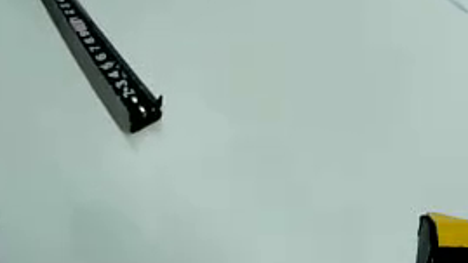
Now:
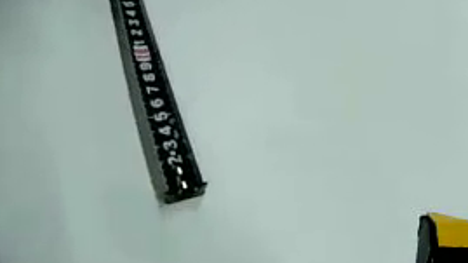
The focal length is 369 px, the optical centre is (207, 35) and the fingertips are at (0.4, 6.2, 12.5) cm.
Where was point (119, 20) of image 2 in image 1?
[53, 9]
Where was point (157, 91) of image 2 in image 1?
[103, 54]
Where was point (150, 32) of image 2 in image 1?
[82, 11]
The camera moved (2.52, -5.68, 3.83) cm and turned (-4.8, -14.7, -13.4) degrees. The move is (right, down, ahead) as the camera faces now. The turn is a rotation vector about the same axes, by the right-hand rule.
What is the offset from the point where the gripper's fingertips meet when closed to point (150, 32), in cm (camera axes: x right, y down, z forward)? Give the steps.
Same point in image 1: (82, 11)
Lens distortion: small
Without the rotation = (82, 11) rotated by (4.8, 14.7, 13.4) degrees = (192, -35)
Disparity in y = -35 − 32 = -67 px
Pixels from centre = -35 − 35 = -70 px
Depth = (focal length × move down − pixels from centre × move ahead) ÷ disparity = (369 × (-5.68) − (-70) × 3.83) ÷ (-67) = (-2095.92 − (-268.1)) ÷ (-67) = -1827.82 ÷ (-67) = 27.3 cm
Right of the camera = (x − centre x) × depth ÷ focal length = (150 − 207) × 27.3 ÷ 369 = -4.2 cm
Down from the camera = (y − centre y) × depth ÷ focal length = (32 − 35) × 27.3 ÷ 369 = -0.2 cm
From the fingertips = (right, down, depth) − fingertips = (-4.2, -0.2, 27.3) − (0.4, 6.2, 12.5) = (-4.6, -6.4, 14.8) cm
Between the fingers? no
